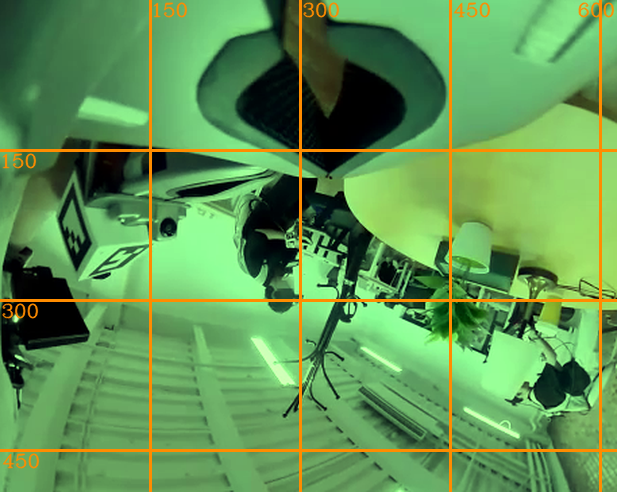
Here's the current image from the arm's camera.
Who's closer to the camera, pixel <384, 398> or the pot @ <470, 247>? the pot @ <470, 247>
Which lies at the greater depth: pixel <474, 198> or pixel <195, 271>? pixel <195, 271>
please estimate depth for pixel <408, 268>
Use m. 4.42 m
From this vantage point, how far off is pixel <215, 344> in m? 3.47 m
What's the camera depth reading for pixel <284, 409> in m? 2.35 m
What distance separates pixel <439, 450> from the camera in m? 1.81 m
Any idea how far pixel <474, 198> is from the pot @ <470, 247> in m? 0.11 m
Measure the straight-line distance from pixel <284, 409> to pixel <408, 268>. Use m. 3.91 m
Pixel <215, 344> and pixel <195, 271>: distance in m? 1.45 m
